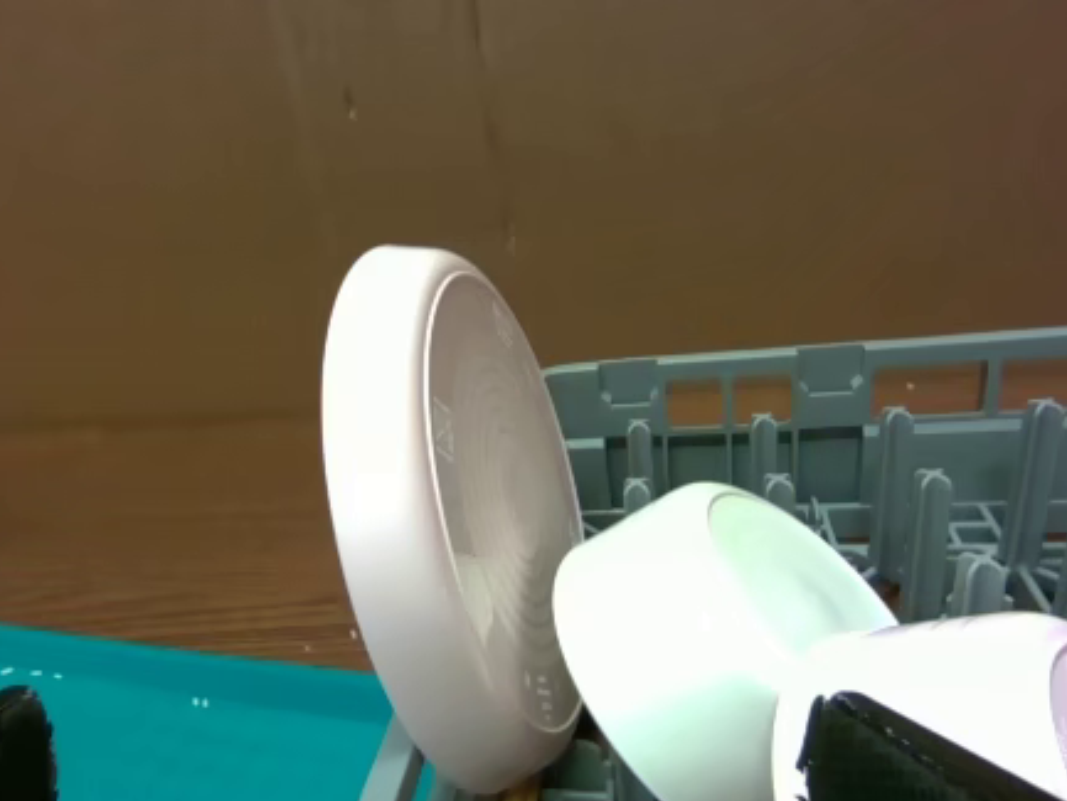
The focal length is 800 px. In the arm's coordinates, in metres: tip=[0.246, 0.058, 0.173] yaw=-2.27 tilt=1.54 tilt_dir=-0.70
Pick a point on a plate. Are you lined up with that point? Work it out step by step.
Plate: pixel (437, 516)
Going straight down, the gripper lands: below the image
Error right in the image ≈ -0.004 m
Error up in the image ≈ 0.098 m
Image right, in the arm's axes = (cos(yaw), sin(yaw)) = (cos(-2.27), sin(-2.27)) = (-0.644, -0.765)
Image up, in the arm's axes = (-sin(yaw), cos(yaw)) = (0.765, -0.644)
Move = error right * image right + error up * image up = -0.004 * (-0.644, -0.765) + 0.098 * (0.765, -0.644) = (0.078, -0.060) m
Target = tip + move = (0.246, 0.058) + (0.078, -0.060) = (0.324, -0.002) m
Length of the move = sqrt(0.078^2 + (-0.060)^2) = 0.098 m
Lined up (within 0.02 m)? 0.098 >= 0.02, so no
